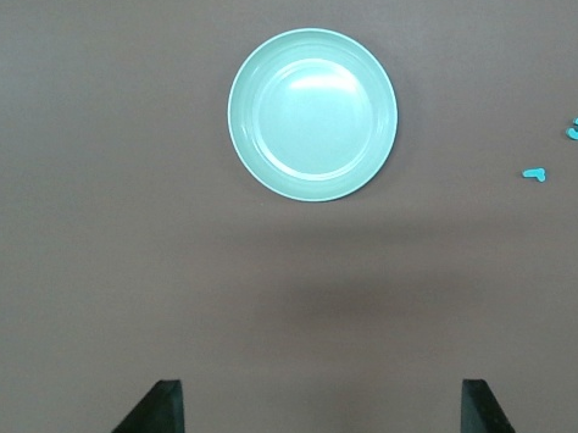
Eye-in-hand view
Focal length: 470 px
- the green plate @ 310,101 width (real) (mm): 197
